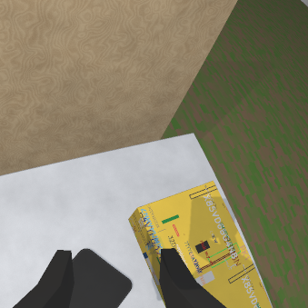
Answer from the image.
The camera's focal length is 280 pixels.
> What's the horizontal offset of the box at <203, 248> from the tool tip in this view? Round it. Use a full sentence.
The sideways correction needed to align the end effector with the box at <203, 248> is 0.10 m to the right.
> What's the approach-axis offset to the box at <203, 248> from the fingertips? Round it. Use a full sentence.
The forward distance from the fingertips along the tool axis to the box at <203, 248> is 0.18 m.
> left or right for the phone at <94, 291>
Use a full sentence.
Relative to the gripper, the phone at <94, 291> is on the left.
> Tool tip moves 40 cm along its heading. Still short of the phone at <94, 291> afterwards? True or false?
False.
